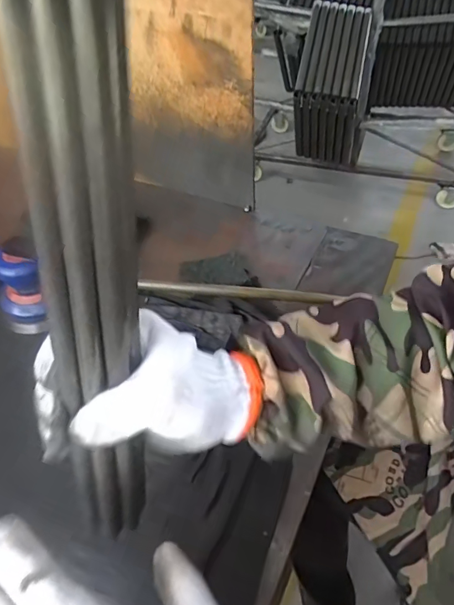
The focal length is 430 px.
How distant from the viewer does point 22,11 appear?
0.159 m

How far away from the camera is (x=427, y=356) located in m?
0.331

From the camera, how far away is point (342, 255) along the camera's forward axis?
1.981 feet

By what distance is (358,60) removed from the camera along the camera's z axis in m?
1.621

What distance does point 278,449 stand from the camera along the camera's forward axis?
317 millimetres

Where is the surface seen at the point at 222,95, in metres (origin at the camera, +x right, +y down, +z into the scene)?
(-0.006, -0.284, 0.581)

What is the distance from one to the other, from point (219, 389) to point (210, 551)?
0.630 feet

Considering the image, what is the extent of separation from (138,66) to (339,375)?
0.539m

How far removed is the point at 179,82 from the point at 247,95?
0.355 ft

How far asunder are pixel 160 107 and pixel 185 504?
1.746 ft

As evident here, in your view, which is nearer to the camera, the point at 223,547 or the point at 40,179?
the point at 40,179

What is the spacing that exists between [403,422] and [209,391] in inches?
6.43

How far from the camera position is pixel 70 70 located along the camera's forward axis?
17.1 cm

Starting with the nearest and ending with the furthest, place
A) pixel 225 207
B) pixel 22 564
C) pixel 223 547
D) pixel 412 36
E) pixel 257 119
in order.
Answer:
pixel 22 564 → pixel 223 547 → pixel 225 207 → pixel 412 36 → pixel 257 119

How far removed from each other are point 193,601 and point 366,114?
81.64 inches

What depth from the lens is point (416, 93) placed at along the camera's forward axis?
178.9 centimetres

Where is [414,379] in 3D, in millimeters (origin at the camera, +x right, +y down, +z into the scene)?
(145, 59, 338)

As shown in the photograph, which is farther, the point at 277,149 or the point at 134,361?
the point at 277,149

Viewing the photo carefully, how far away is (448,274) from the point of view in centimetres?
34.5

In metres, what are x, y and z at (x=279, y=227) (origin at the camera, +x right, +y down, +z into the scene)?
(0.080, -0.115, 0.656)

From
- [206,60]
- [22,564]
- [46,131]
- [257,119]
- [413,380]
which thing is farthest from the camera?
[257,119]

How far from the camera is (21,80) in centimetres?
17.1

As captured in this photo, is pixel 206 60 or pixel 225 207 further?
pixel 225 207
